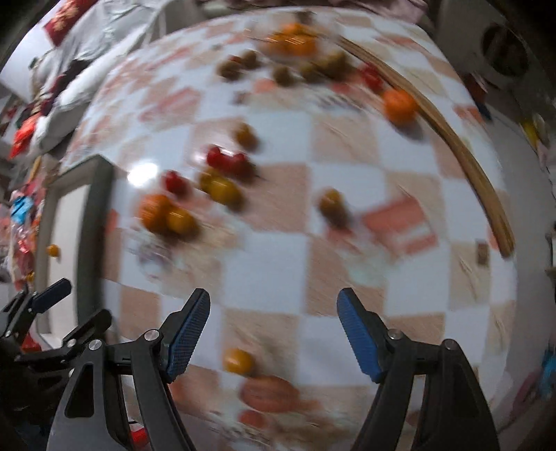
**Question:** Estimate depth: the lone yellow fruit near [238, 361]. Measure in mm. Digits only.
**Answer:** 143

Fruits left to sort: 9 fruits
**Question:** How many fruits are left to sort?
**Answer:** 9 fruits

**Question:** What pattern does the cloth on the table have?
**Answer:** Checked squares with flowers

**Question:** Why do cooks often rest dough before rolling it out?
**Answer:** Resting relaxes the gluten, so the dough stretches more easily without springing back.

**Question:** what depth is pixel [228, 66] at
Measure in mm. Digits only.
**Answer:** 202

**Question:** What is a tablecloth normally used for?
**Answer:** It is used to cover and protect a table.

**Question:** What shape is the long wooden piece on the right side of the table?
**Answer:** It is a long, thin, curved strip.

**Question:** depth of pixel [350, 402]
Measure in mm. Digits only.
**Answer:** 134

